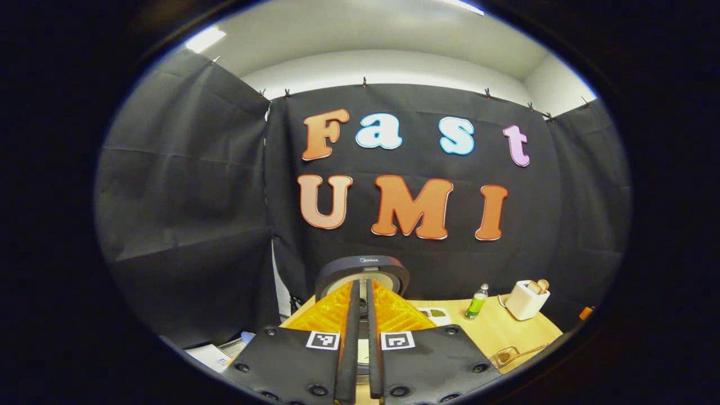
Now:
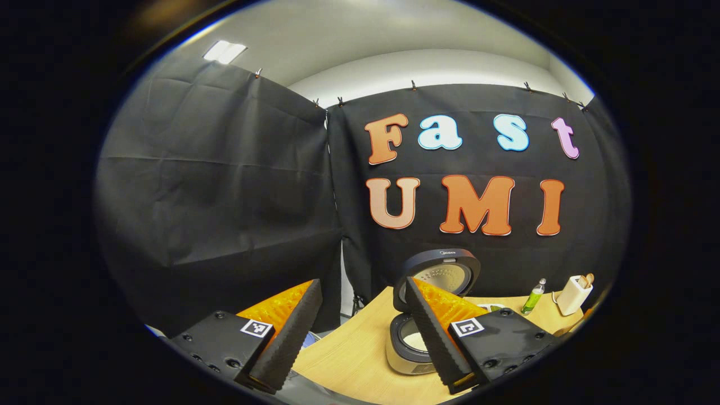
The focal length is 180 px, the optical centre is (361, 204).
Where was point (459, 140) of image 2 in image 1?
[399, 140]
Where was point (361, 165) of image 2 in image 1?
[295, 160]
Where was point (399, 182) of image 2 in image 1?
[331, 180]
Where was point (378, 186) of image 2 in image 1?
[309, 183]
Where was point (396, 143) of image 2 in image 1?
[333, 139]
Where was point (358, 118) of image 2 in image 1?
[299, 112]
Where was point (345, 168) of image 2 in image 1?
[279, 163]
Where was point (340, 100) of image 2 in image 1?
[286, 92]
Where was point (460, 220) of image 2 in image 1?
[393, 222]
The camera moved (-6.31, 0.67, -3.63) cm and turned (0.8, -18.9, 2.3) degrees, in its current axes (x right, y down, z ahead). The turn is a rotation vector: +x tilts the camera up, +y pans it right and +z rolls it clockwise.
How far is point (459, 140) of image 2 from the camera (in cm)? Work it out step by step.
In image 1: (399, 140)
Lens distortion: too large to triangulate
Depth ≈ 75.9 cm
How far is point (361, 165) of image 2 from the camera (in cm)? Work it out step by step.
In image 1: (295, 160)
Lens distortion: too large to triangulate
Depth ≈ 103.5 cm
